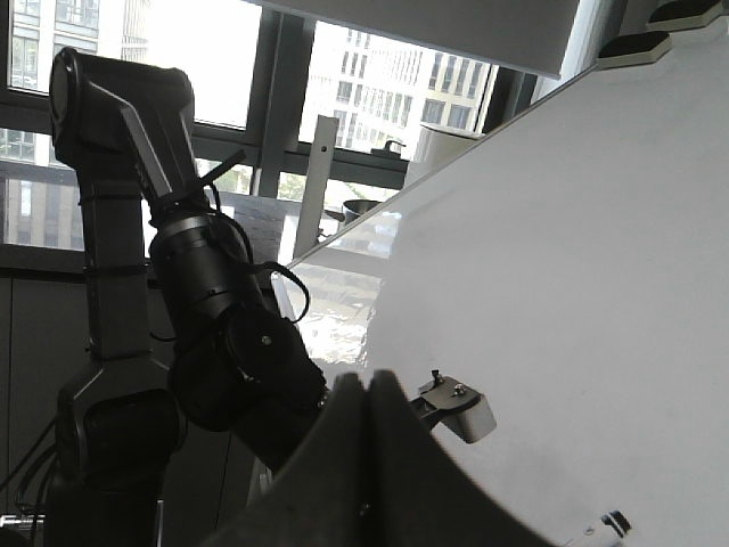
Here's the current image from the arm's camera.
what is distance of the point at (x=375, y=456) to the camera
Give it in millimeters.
89 mm
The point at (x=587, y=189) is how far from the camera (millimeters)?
661 mm
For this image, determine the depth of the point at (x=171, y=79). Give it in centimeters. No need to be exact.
41 cm
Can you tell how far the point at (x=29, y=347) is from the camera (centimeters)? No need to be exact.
93 cm
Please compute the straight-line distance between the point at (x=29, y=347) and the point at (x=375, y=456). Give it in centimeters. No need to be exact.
101 cm
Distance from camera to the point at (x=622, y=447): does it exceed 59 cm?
Nope
